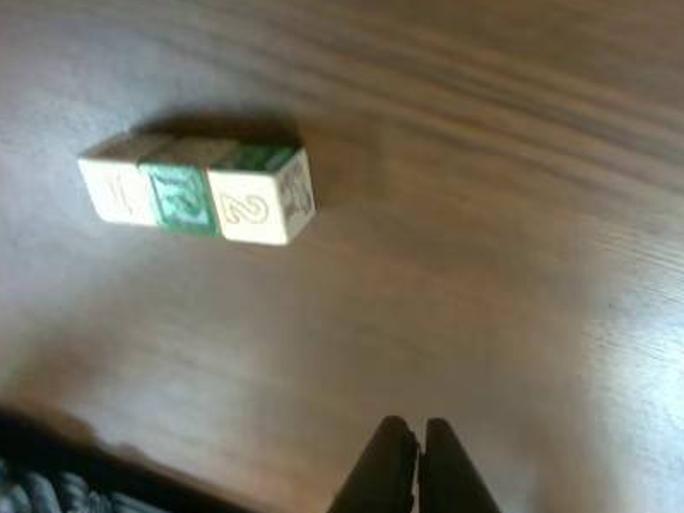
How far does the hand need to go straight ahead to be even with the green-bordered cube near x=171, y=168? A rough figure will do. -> ~14 cm.
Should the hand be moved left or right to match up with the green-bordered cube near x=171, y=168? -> Left.
